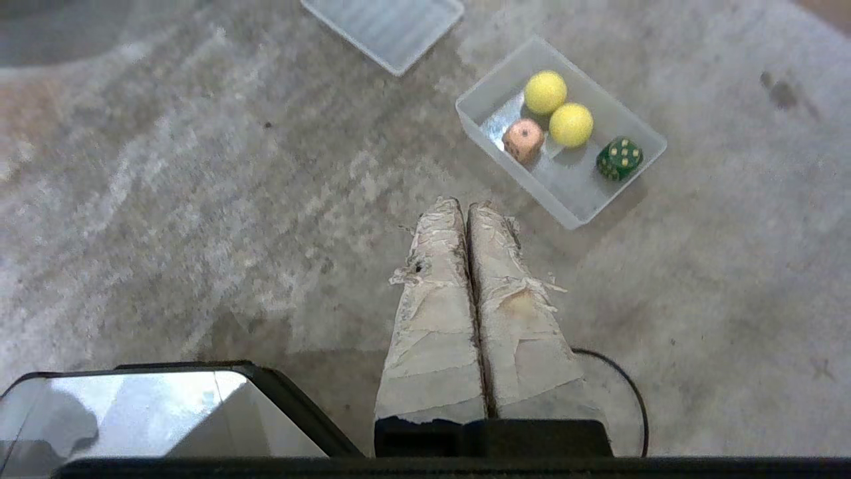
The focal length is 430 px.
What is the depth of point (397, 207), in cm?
70.5
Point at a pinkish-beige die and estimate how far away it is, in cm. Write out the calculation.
Pixel: (522, 140)
Edges: (512, 155), (538, 125)
Size in pixels = sqrt((538 - 512)^2 + (155 - 125)^2) = 40 px
True size: about 6.0 cm
Depth = focal length * true size / size in pixels = 430 * 6.0 / 40 = 64.5 cm
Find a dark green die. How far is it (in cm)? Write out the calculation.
Pixel: (618, 158)
Edges: (603, 175), (635, 144)
Size in pixels = sqrt((635 - 603)^2 + (175 - 144)^2) = 45 px
True size: about 6.3 cm
Depth = focal length * true size / size in pixels = 430 * 6.3 / 45 = 60.2 cm
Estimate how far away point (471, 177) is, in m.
0.706
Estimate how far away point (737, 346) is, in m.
0.611
